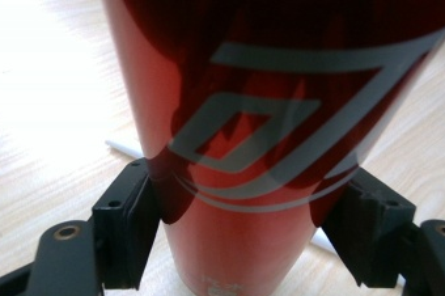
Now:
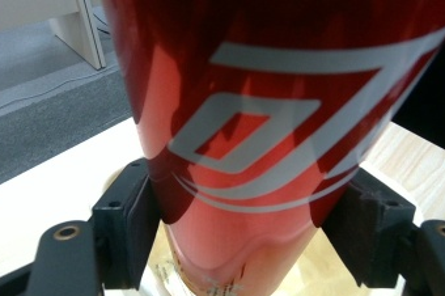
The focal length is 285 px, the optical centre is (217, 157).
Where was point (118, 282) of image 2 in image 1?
on the gripper
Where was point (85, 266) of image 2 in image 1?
on the gripper
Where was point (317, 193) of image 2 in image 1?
on the gripper
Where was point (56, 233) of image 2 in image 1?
on the gripper
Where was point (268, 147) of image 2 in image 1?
moved
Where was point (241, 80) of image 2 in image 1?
on the gripper
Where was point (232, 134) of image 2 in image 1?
on the gripper
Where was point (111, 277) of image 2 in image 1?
on the gripper
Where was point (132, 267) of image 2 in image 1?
on the gripper
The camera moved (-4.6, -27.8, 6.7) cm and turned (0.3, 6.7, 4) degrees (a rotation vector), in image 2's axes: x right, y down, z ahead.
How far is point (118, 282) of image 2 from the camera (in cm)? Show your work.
Match in image 1: it moves with the camera, so can't triangulate
Depth by eye: about 7.3 cm
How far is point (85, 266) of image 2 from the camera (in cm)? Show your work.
Match in image 1: it moves with the camera, so can't triangulate
Depth by eye: about 5.5 cm
